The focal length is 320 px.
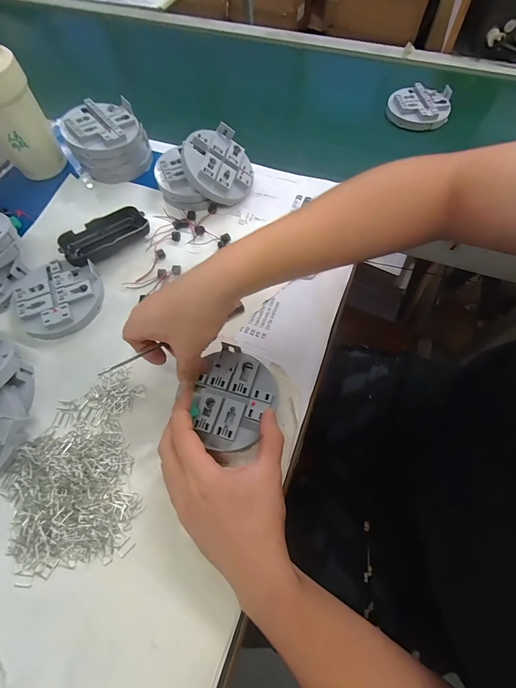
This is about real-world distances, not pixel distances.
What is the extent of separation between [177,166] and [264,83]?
1.942 ft

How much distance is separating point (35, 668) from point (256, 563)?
200 millimetres

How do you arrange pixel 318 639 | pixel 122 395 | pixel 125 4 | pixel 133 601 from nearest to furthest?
pixel 318 639, pixel 133 601, pixel 122 395, pixel 125 4

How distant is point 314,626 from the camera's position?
9.42 inches

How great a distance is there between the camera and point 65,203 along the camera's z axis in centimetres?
46.1

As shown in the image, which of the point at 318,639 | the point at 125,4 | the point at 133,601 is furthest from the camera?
the point at 125,4

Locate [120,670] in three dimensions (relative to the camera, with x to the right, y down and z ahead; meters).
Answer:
(-0.106, 0.251, 0.261)

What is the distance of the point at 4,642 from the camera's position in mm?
274

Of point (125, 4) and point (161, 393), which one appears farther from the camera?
point (125, 4)

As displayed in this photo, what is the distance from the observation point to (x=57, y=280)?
1.278 feet

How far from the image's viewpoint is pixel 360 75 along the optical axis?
0.672 m

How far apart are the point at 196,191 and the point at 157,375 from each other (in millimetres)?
255

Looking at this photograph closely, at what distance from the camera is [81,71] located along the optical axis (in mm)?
1013

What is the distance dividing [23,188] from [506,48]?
89.5 centimetres

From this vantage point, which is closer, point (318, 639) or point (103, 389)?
point (318, 639)

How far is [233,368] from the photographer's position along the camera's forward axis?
1.136ft

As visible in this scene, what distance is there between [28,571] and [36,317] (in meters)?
0.251

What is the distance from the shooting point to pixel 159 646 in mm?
267

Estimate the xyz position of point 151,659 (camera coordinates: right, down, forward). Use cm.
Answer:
(-8.4, 24.5, 26.4)

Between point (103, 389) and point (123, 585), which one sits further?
point (103, 389)

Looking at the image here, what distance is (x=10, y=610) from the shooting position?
0.927 feet

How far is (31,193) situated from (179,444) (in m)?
0.482

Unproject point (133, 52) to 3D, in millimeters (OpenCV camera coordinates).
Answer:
(-386, -905, 946)
